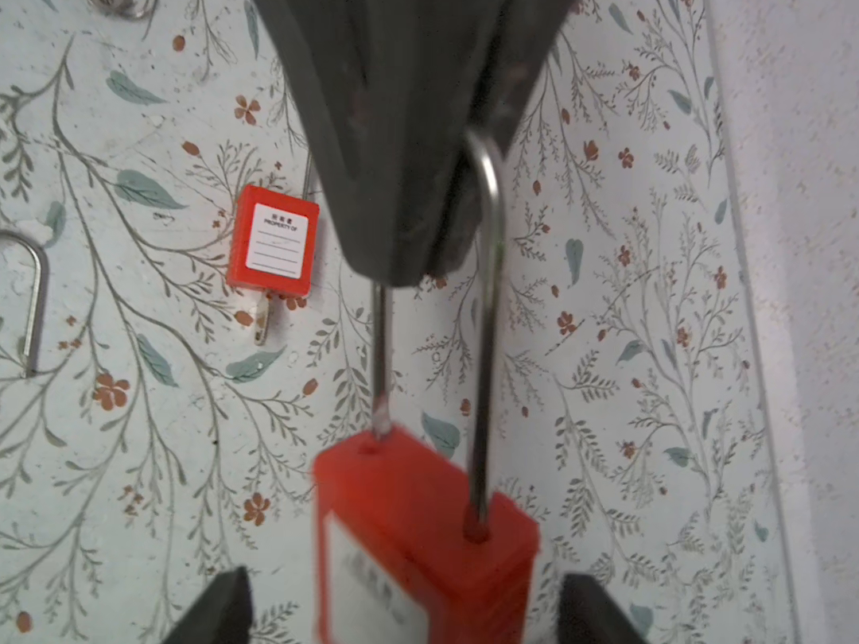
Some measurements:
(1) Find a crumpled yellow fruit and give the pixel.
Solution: Not in view
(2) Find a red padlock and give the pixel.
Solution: x=424, y=597
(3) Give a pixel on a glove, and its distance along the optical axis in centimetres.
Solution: Not visible
